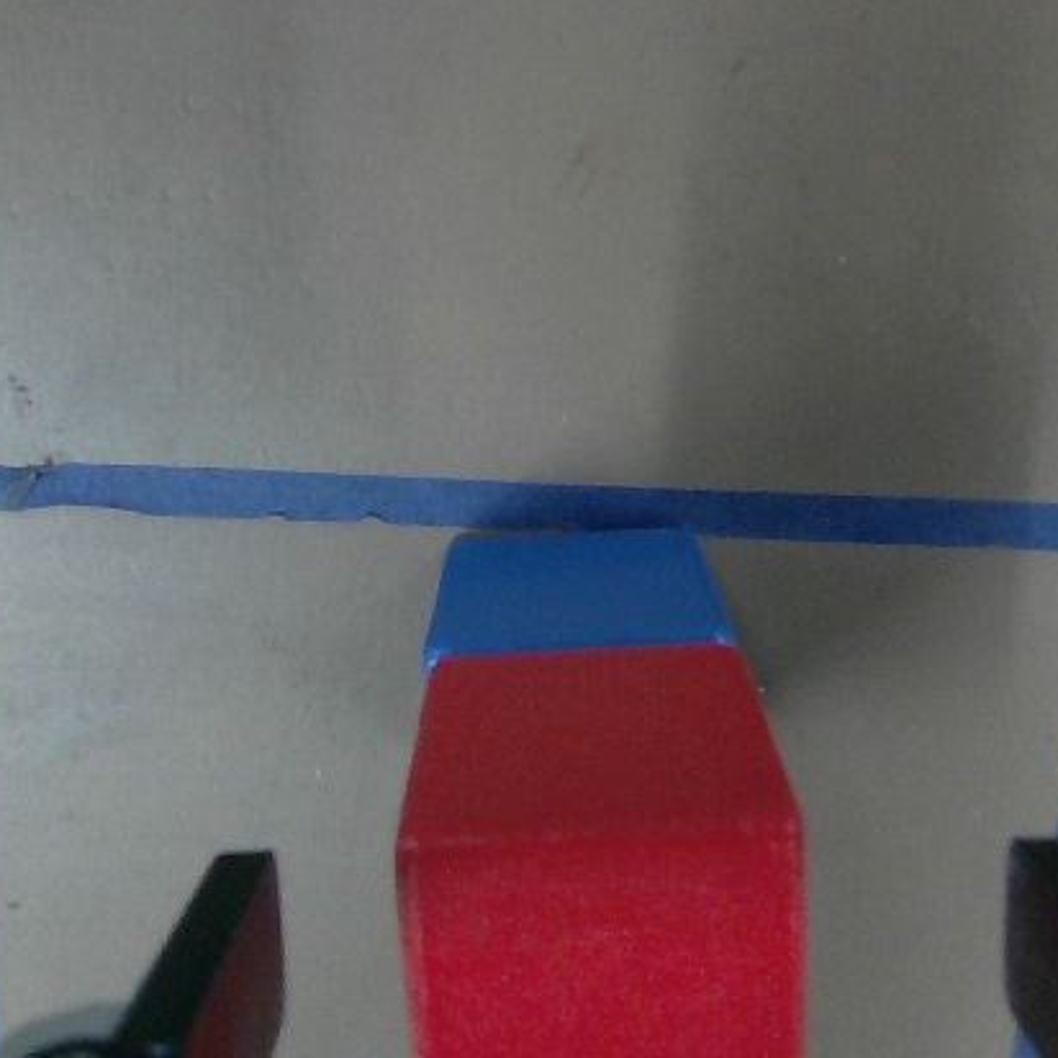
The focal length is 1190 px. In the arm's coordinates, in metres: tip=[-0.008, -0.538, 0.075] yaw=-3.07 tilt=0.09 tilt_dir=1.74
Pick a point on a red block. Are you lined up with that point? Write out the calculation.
Red block: pixel (599, 856)
Going straight down, the gripper lands at: (634, 871)
Offset right in the picture ~ -0.005 m
Offset up in the picture ~ 0.011 m
Picture right, in the arm's axes = (cos(yaw), sin(yaw)) = (cos(-3.07), sin(-3.07)) = (-0.997, -0.072)
Picture up, in the arm's axes = (-sin(yaw), cos(yaw)) = (0.072, -0.997)
Move = offset right * picture right + offset up * picture up = -0.005 * (-0.997, -0.072) + 0.011 * (0.072, -0.997) = (0.006, -0.011) m
Target = tip + move = (-0.008, -0.538) + (0.006, -0.011) = (-0.002, -0.549) m
Length of the move = sqrt(0.006**2 + (-0.011)**2) = 0.013 m
Lined up (within 0.02 m)? 0.013 < 0.02, so yes
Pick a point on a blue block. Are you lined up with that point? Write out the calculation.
Blue block: pixel (573, 591)
Going straight down, the gripper lands at: (634, 871)
Offset right in the picture ~ -0.006 m
Offset up in the picture ~ 0.023 m
Picture right, in the arm's axes = (cos(yaw), sin(yaw)) = (cos(-3.07), sin(-3.07)) = (-0.997, -0.072)
Picture up, in the arm's axes = (-sin(yaw), cos(yaw)) = (0.072, -0.997)
Move = offset right * picture right + offset up * picture up = -0.006 * (-0.997, -0.072) + 0.023 * (0.072, -0.997) = (0.008, -0.022) m
Target = tip + move = (-0.008, -0.538) + (0.008, -0.022) = (0.000, -0.560) m
Length of the move = sqrt(0.008**2 + (-0.022)**2) = 0.023 m
Lined up (within 0.02 m)? 0.023 >= 0.02, so no
